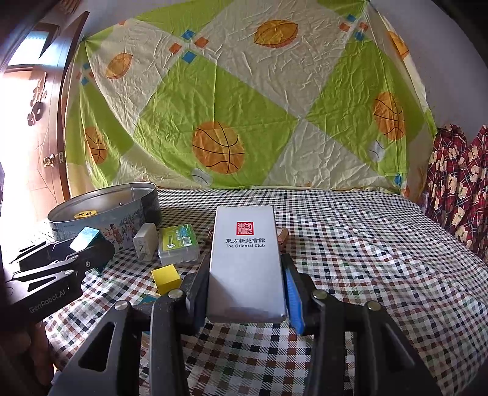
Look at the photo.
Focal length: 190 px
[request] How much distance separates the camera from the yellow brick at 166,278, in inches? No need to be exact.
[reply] 6 inches
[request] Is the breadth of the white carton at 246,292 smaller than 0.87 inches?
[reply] No
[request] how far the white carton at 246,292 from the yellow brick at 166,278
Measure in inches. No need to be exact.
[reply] 4 inches
